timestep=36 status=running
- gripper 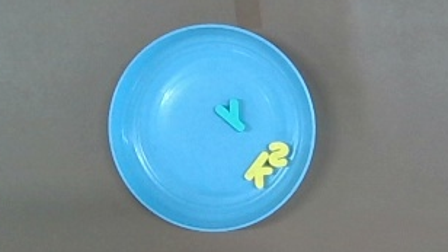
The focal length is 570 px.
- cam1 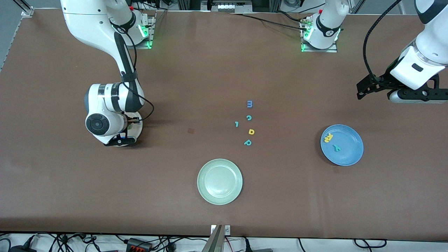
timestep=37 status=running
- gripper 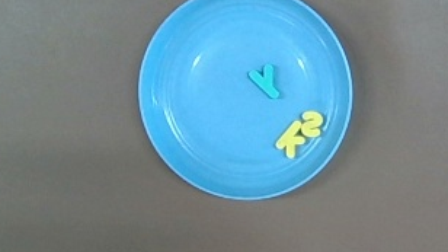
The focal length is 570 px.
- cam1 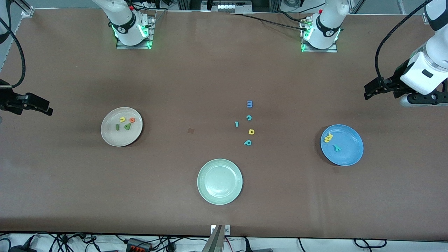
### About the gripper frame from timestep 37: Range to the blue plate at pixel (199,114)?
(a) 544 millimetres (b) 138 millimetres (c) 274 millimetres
(a)

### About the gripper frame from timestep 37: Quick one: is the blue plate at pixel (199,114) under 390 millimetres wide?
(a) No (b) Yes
(b)

